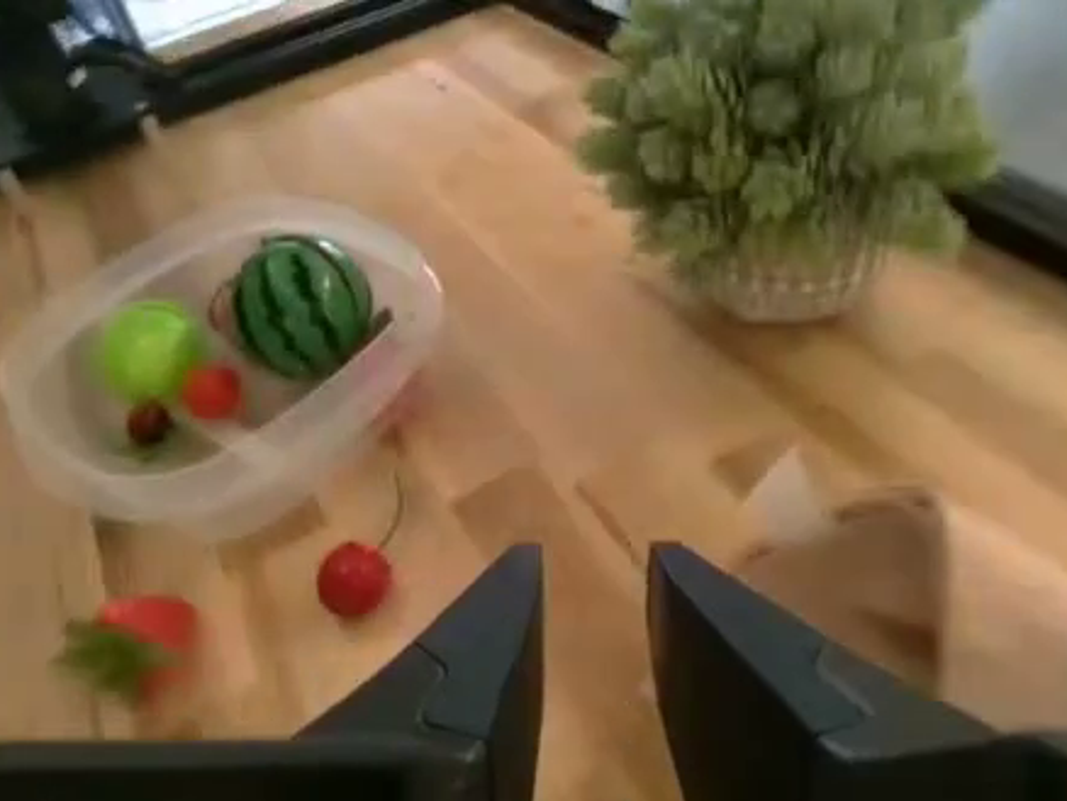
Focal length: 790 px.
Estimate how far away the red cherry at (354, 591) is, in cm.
28.1
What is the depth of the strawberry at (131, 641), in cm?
26.1
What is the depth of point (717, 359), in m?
0.341
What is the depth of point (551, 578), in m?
0.282
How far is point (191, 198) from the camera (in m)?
0.512
